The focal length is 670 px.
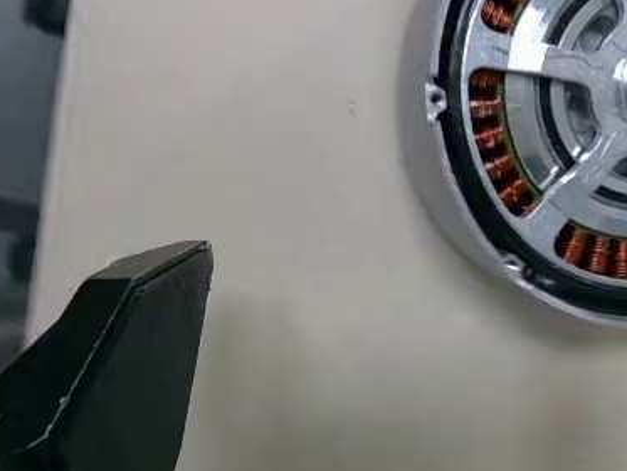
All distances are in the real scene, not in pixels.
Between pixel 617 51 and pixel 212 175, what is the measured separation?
3.56 inches

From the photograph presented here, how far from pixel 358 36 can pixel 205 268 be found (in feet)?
0.236

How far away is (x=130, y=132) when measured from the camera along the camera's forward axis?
14.7cm

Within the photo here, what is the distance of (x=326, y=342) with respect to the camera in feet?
0.502

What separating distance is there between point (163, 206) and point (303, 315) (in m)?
0.040

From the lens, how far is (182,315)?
0.303 feet

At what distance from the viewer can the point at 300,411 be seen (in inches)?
5.87

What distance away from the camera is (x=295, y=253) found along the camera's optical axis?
15.3 centimetres

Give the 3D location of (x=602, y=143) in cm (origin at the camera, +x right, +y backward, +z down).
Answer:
(5.9, -13.1, -1.9)

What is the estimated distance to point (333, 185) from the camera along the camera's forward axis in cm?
15.2

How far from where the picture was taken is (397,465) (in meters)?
0.147

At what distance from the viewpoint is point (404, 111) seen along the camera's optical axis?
0.151 meters

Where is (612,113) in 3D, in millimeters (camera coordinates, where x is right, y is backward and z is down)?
(61, -132, -25)

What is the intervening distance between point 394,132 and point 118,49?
0.064m

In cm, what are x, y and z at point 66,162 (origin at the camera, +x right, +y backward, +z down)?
(-5.3, -14.6, -1.6)

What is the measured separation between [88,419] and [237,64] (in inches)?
3.93

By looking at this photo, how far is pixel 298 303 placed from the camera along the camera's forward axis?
0.502 ft
